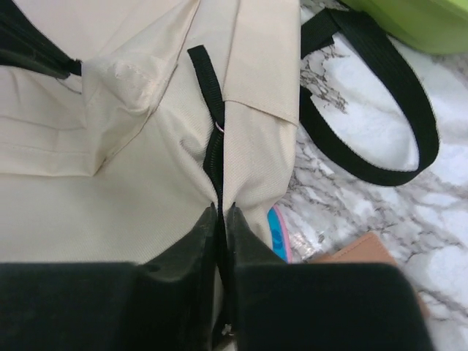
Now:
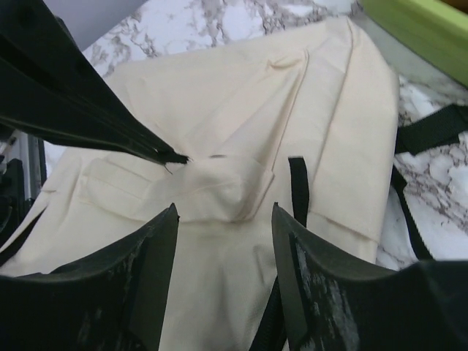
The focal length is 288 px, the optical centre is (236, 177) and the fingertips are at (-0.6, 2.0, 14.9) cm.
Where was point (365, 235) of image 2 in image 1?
[284, 118]
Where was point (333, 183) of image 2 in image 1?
[248, 72]
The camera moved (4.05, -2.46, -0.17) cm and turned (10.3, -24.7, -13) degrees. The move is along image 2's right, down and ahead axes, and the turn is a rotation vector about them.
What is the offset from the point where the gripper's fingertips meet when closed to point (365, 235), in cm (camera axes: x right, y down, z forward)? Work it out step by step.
In image 1: (284, 118)
Lens distortion: small
With the camera's turn undone = (284, 118) rotated by (-10.3, 24.7, 13) degrees = (437, 195)
Shift in x = 437 - 365 = 72 px
Pixels from centre = 437 - 236 = 201 px
Depth = (focal length * move right - pixels from centre * move ahead) / shift = (288 * 4.05 - 201 * (-0.17)) / 72 = (1166.4 - (-34.17)) / 72 = 1200.57 / 72 = 16.7 cm
Right of the camera = (x - centre x) * depth / focal length = (365 - 236) * 16.7 / 288 = 7.5 cm
Down from the camera = (y - centre y) * depth / focal length = (235 - 177) * 16.7 / 288 = 3.4 cm
From the fingertips = (right, down, depth) - fingertips = (7.5, 3.4, 16.7) - (-0.6, 2.0, 14.9) = (8.1, 1.4, 1.8) cm
Between the fingers? no
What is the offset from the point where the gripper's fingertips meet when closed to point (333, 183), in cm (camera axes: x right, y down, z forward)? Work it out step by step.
In image 1: (248, 72)
Lens distortion: small
With the camera's turn undone = (248, 72) rotated by (-10.3, 24.7, 13) degrees = (399, 139)
Shift in x = 399 - 333 = 66 px
Pixels from centre = 399 - 236 = 163 px
Depth = (focal length * move right - pixels from centre * move ahead) / shift = (288 * 4.05 - 163 * (-0.17)) / 66 = (1166.4 - (-27.71)) / 66 = 1194.11 / 66 = 18.1 cm
Right of the camera = (x - centre x) * depth / focal length = (333 - 236) * 18.1 / 288 = 6.1 cm
Down from the camera = (y - centre y) * depth / focal length = (183 - 177) * 18.1 / 288 = 0.4 cm
From the fingertips = (right, down, depth) - fingertips = (6.1, 0.4, 18.1) - (-0.6, 2.0, 14.9) = (6.7, -1.6, 3.2) cm
Between the fingers? no
